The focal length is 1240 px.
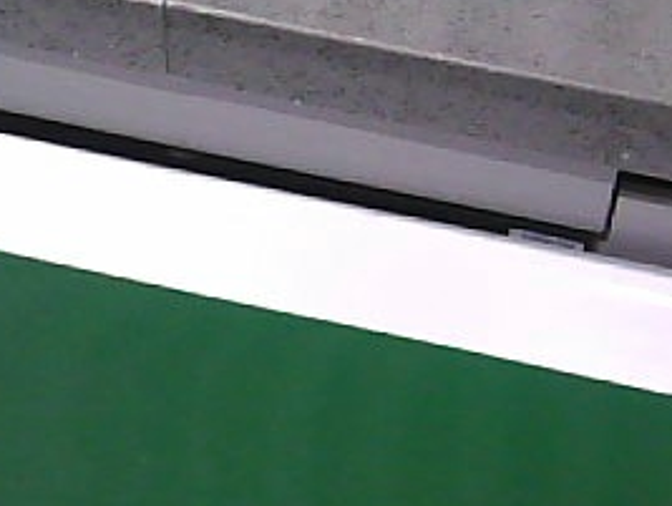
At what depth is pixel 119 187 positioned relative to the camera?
644mm

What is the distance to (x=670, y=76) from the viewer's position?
57.8cm

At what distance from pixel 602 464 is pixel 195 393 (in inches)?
5.35

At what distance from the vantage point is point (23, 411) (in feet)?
1.312

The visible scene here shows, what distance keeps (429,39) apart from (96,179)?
0.187 metres

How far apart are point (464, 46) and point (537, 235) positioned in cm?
10.7

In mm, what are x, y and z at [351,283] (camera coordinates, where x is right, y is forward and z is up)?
(7, 589, -14)

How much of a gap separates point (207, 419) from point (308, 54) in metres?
0.244

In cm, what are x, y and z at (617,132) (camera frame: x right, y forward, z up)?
(13.0, 57.0, 5.6)

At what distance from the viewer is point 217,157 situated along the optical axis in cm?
65.8

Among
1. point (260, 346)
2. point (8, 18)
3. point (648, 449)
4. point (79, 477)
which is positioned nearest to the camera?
point (79, 477)

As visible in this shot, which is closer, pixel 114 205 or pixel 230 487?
pixel 230 487

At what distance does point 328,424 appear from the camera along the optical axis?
404 millimetres

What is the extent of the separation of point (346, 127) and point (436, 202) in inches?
2.42

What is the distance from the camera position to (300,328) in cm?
44.4

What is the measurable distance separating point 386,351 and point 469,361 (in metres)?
0.030

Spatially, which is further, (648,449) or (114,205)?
(114,205)

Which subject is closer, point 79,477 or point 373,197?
point 79,477

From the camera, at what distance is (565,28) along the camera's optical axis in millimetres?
616

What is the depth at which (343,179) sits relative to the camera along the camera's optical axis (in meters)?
0.647

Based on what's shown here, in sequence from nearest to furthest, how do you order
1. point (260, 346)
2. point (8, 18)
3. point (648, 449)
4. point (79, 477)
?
point (79, 477), point (648, 449), point (260, 346), point (8, 18)

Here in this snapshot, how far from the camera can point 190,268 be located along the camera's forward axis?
59.2cm

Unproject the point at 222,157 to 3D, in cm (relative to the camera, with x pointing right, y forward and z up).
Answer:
(-5.9, 65.7, 5.0)
